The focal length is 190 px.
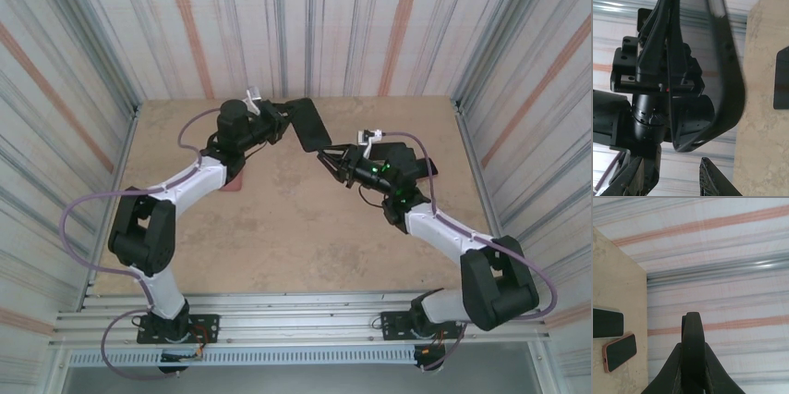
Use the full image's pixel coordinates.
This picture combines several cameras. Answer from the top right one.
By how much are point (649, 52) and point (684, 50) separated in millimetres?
32

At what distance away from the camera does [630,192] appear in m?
0.07

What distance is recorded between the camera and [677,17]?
16.1cm

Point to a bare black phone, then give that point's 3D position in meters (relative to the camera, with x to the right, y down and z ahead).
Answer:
(784, 76), at (0.217, -0.049, 0.468)

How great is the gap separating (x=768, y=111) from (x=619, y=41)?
1.981 feet

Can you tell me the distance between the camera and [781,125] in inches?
18.57

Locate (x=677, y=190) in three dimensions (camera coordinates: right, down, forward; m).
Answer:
(-0.054, 0.364, 0.740)

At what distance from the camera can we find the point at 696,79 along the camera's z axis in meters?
0.20

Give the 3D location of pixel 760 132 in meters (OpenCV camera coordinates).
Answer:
(0.194, 0.096, 0.556)

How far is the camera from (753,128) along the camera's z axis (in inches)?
23.79

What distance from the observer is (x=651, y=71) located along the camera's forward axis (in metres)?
0.17

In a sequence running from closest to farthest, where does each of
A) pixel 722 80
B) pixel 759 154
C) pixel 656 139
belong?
pixel 722 80 → pixel 656 139 → pixel 759 154

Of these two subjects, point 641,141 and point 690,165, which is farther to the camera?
point 690,165

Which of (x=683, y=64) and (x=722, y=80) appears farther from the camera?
(x=683, y=64)

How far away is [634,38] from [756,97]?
0.48 metres

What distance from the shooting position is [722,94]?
0.357ft

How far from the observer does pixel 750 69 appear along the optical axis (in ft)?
2.22

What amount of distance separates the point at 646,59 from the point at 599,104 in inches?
5.26
